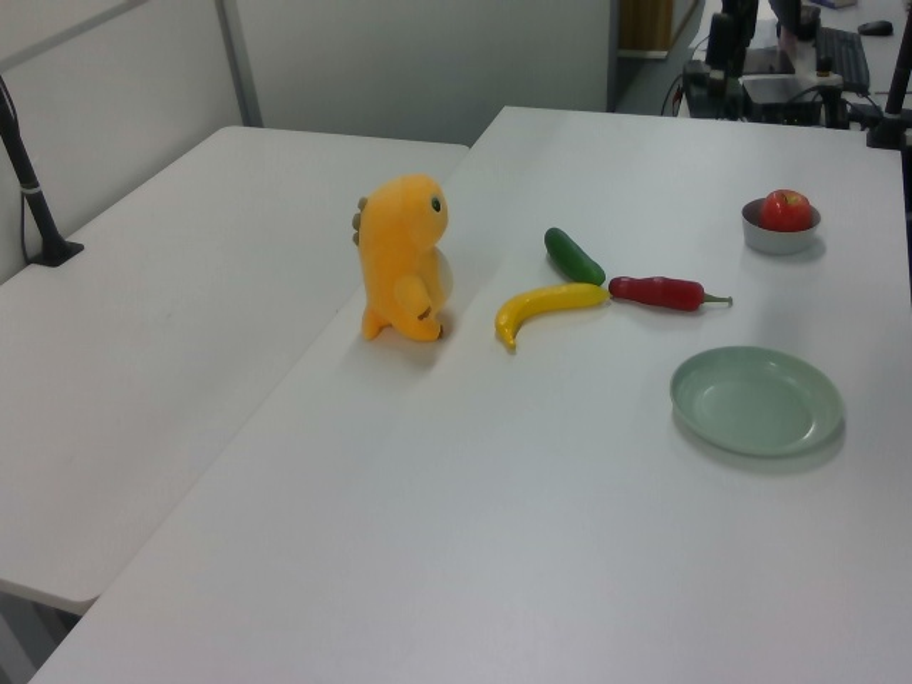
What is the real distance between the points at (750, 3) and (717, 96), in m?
0.122
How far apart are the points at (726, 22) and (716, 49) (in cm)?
4.6
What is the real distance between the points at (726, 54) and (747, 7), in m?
0.091
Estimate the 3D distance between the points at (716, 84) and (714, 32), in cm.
6.8
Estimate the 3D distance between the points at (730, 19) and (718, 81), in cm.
7.9
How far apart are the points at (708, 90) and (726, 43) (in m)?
0.071
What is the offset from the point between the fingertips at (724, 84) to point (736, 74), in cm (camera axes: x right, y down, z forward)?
2.4, -2.2, 2.9
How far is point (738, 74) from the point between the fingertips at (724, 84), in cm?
4.4
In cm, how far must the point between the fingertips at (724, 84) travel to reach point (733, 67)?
4.5
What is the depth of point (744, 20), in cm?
105.8
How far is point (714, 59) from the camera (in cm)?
104.9
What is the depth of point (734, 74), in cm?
115.9
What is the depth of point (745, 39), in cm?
112.2
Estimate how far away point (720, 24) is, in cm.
102.9
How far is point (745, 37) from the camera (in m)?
1.119
